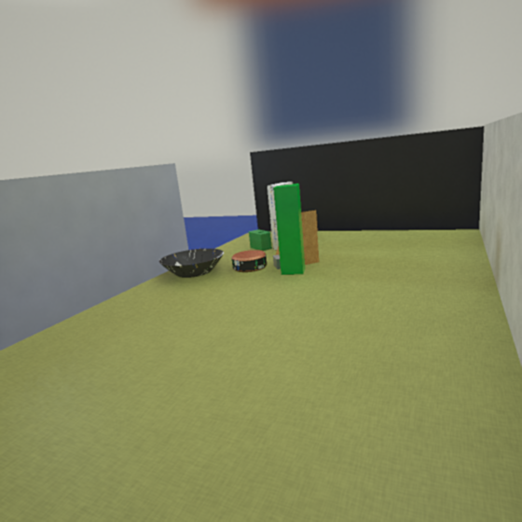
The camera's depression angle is 15°.
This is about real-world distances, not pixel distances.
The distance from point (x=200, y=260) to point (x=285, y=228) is 283mm.
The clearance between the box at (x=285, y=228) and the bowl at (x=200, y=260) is 148mm.
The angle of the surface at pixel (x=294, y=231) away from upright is 0°.
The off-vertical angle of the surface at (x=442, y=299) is 90°.
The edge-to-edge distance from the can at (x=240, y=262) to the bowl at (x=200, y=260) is 22mm.
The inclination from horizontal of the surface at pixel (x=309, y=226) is 90°.
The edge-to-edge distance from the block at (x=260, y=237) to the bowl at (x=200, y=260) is 148mm.
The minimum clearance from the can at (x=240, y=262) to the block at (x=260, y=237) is 118mm.
